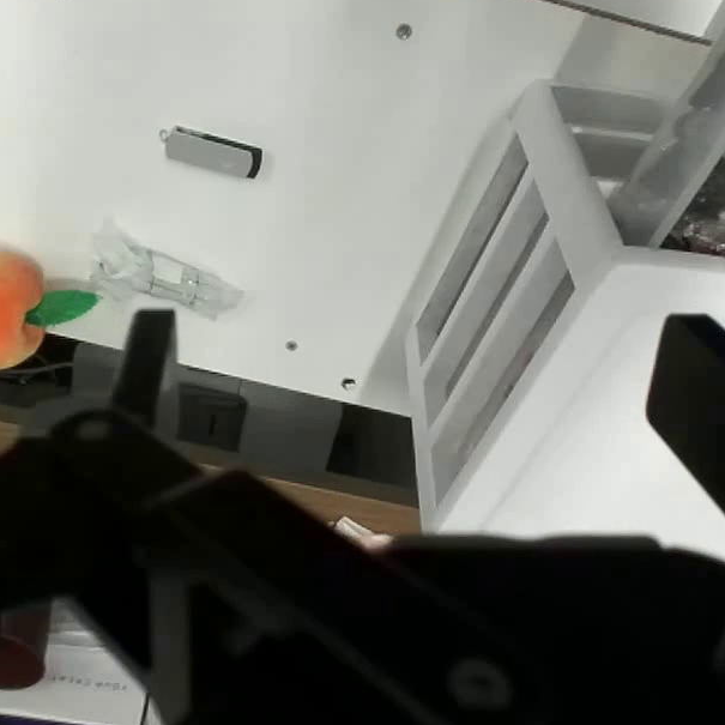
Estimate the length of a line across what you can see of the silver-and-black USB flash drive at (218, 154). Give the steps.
True size ≈ 6.0 cm
Opposite edges: (160, 138), (261, 166)
Size in the image = √((261 - 160)² + (166 - 138)²) = 105 px
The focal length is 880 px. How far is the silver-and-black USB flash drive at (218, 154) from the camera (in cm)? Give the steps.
Depth = focal length · true size / size in the image = 880 · 6.0 / 105 = 50.3 cm
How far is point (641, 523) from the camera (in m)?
0.428
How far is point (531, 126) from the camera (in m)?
0.456
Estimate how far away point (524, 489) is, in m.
0.415
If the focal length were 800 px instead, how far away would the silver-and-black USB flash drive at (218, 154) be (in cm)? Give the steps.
Depth = focal length · true size / size in the image = 800 · 6.0 / 105 = 45.7 cm
